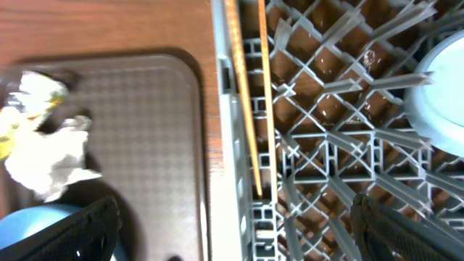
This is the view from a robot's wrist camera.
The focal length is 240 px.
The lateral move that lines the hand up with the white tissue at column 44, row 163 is 25 cm to the left.
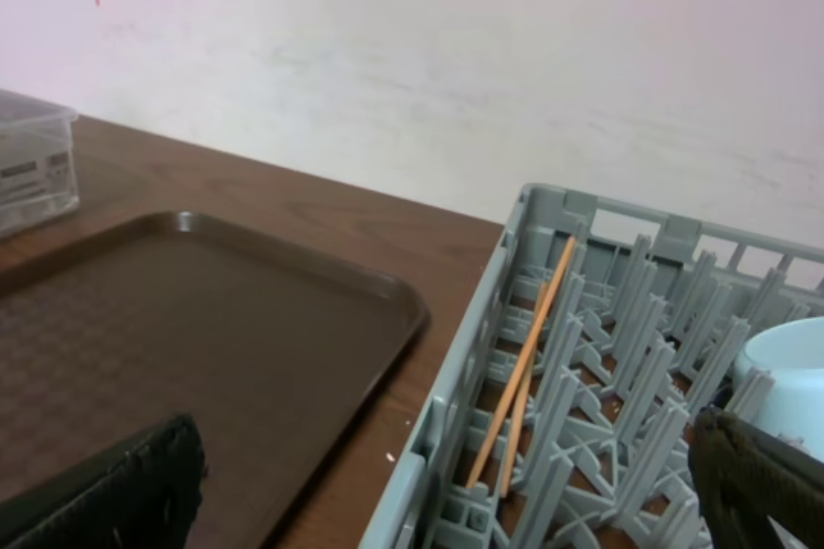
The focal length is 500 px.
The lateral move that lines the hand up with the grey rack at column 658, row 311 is 15 cm to the right.
